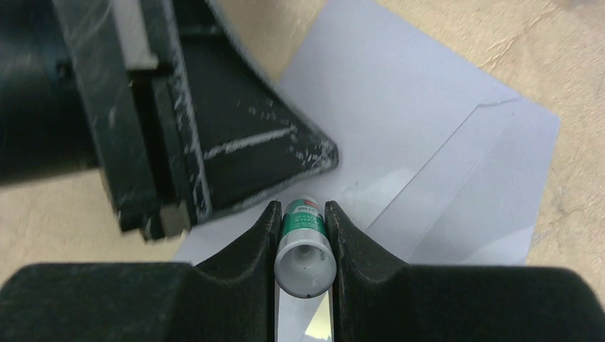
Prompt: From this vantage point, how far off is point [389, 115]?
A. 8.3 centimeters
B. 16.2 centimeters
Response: B

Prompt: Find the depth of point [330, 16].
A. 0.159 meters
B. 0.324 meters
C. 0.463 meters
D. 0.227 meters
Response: A

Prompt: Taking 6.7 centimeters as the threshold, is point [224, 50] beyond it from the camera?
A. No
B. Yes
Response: B

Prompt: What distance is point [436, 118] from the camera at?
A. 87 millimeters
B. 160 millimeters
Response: B

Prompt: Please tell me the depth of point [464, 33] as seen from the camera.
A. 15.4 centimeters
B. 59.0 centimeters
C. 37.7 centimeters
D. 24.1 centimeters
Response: A

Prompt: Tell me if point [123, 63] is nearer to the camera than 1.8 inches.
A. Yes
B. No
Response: B

